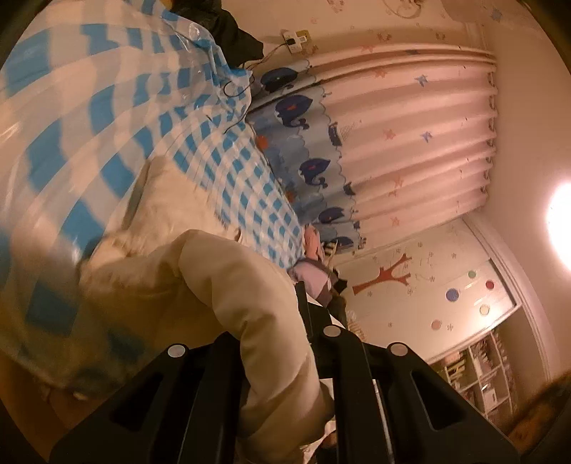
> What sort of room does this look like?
A bedroom
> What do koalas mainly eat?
Eucalyptus leaves
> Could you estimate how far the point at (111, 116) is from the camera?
0.19 meters.
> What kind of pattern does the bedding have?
It has a blue and white checked pattern.
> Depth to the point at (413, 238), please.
2.13 meters.
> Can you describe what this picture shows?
A dark gripper holds a bunched cream cloth over a bed with blue and white bedding, in a room with a patterned curtain and decorated walls.
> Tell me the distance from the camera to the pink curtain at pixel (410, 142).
1.31 meters.
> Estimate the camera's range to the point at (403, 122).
1.20 meters.
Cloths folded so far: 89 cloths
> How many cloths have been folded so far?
So far, 89 cloths have been folded.
